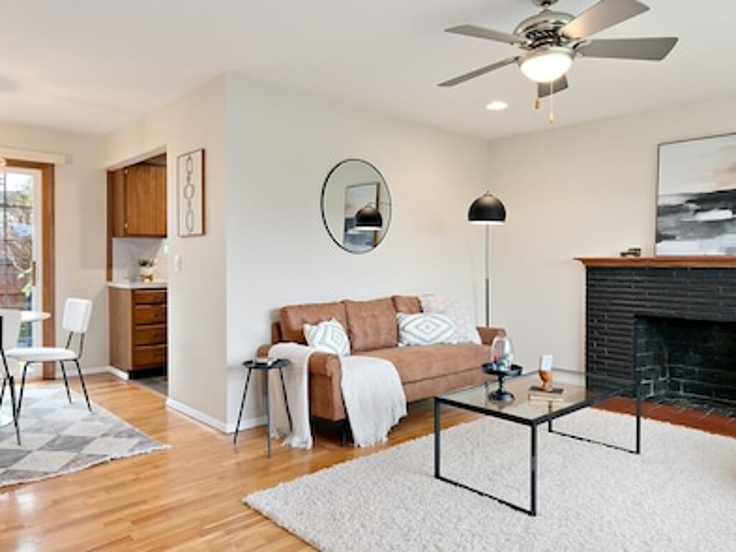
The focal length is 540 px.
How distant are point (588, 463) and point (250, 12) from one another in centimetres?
325

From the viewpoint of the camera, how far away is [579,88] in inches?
168

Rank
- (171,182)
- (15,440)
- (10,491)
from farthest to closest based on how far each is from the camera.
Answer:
(171,182) → (15,440) → (10,491)

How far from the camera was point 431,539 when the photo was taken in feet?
7.92

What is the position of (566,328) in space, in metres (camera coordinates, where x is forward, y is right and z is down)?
(5.46, 1.97, 0.52)

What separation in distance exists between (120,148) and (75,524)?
12.9ft

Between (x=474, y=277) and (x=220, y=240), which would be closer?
(x=220, y=240)

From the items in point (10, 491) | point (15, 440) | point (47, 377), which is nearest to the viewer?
point (10, 491)

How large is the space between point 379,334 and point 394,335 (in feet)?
0.62

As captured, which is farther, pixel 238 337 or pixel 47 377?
pixel 47 377

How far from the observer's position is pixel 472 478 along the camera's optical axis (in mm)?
3096

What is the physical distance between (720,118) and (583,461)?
3.08 m

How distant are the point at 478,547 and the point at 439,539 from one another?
172mm

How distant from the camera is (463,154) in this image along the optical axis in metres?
5.82

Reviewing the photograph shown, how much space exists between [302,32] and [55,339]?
13.9 ft

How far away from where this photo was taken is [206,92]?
4061 millimetres

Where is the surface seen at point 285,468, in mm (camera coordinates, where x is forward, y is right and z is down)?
(3264, -497, 1151)

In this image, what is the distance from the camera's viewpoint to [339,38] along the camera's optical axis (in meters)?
3.25

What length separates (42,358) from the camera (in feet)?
13.7

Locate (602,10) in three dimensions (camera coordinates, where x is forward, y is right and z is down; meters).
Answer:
(2.22, 0.95, -1.09)

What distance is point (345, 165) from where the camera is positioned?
4.69 m

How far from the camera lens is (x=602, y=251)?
519 centimetres
